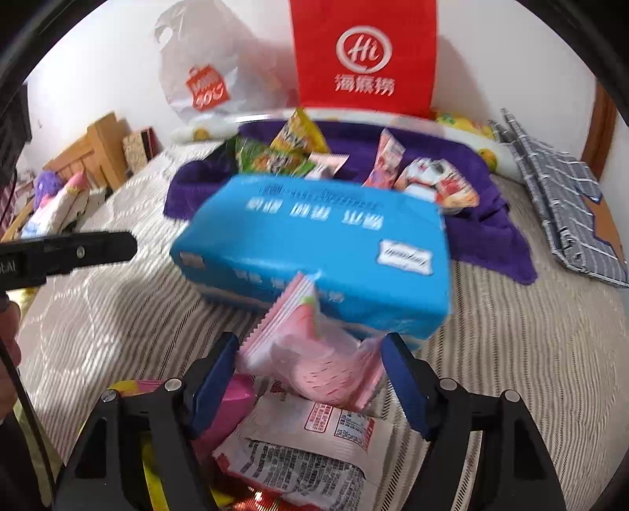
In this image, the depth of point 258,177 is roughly 161 mm.
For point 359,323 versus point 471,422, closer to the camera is point 471,422.
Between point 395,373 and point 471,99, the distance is 544 mm.
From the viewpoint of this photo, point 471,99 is 315 mm away.
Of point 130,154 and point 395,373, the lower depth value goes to point 395,373.
